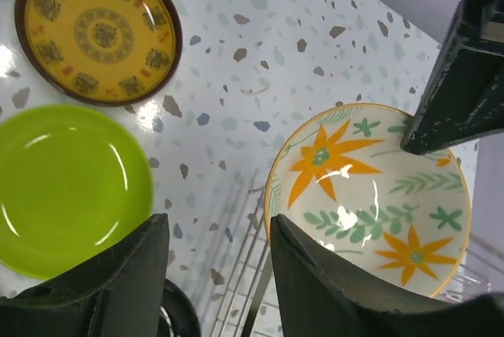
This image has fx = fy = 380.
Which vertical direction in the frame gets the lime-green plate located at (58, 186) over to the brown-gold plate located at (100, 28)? Up
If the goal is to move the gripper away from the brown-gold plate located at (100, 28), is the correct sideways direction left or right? Right
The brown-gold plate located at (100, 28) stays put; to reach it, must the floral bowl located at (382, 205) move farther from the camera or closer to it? Farther
